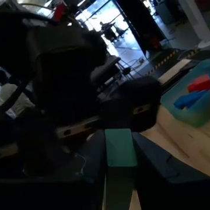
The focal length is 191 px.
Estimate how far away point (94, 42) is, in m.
0.176
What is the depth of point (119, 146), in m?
0.093
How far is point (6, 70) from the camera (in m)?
0.206
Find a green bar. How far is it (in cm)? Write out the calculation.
Pixel: (118, 150)
Edges: (107, 168), (136, 169)
Size in the image = sqrt((136 - 107)**2 + (169 - 168)**2) = 29 px
Physical size ~ 1.3 cm
Depth = focal length * physical size / size in the image = 191 * 1.3 / 29 = 8.6 cm
